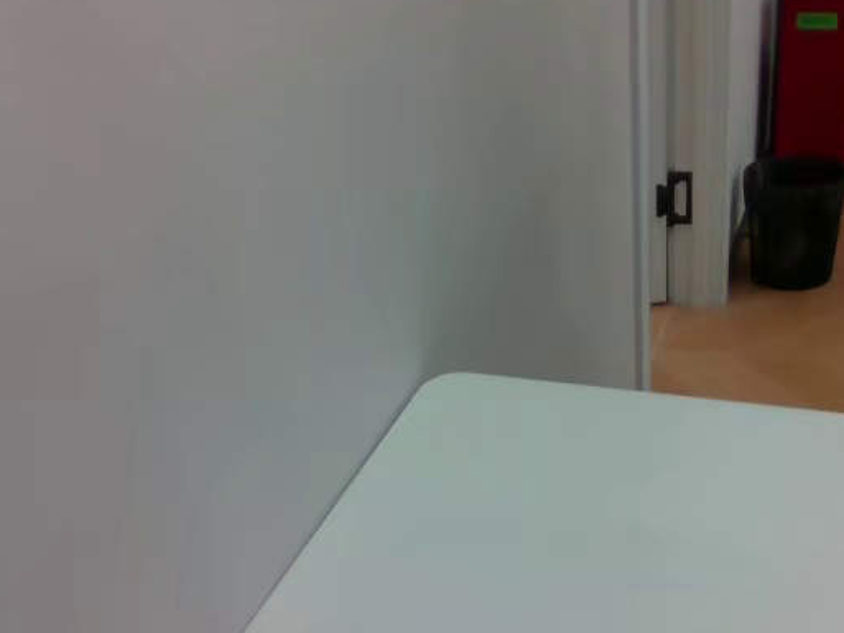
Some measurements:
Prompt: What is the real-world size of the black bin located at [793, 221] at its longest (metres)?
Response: around 0.34m

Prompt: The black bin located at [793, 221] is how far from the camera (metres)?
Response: around 2.56m

